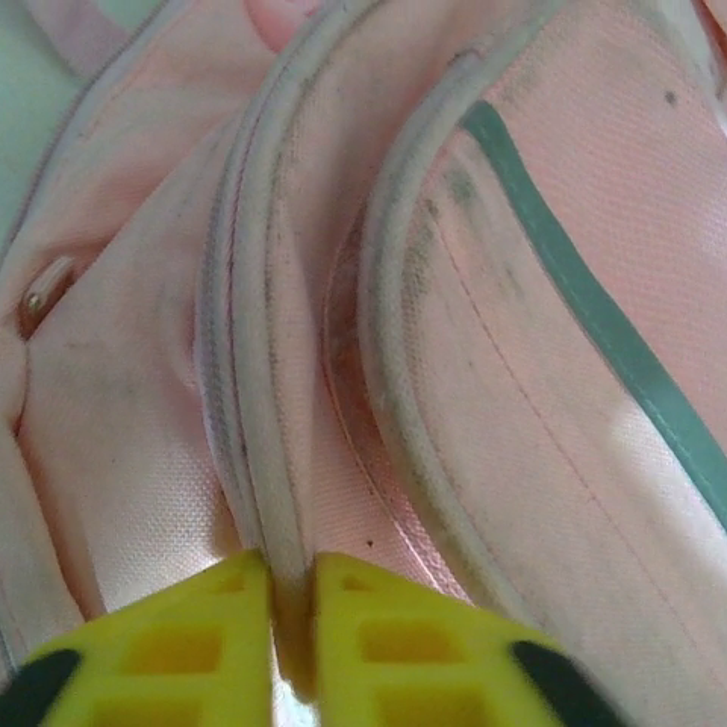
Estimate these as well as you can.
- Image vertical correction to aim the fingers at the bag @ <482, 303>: up
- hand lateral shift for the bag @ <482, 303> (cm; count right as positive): 4
